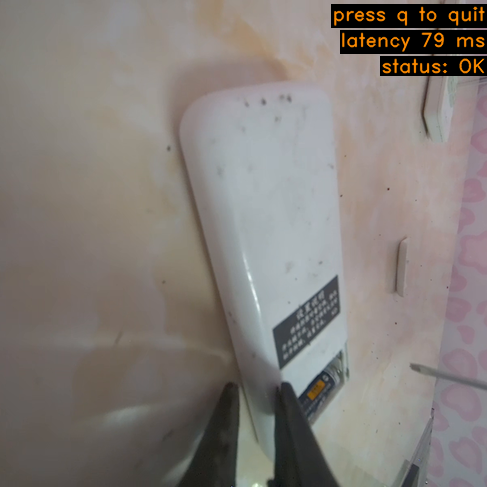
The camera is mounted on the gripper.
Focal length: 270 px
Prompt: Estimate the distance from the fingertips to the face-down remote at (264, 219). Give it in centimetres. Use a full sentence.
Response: The face-down remote at (264, 219) lies roughly 6.0 centimeters from the fingertips.

